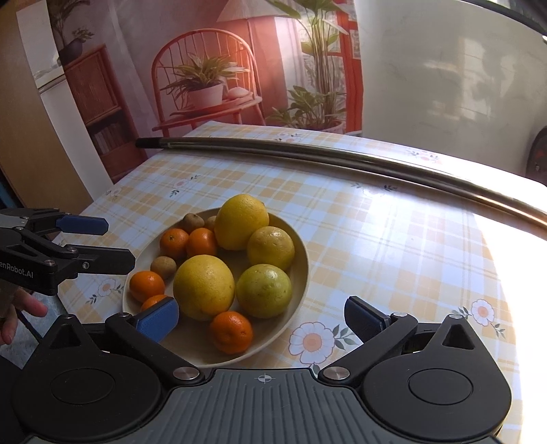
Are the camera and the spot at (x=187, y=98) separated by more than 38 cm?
Yes.

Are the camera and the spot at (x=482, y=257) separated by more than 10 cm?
Yes.

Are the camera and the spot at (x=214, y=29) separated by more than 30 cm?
Yes.

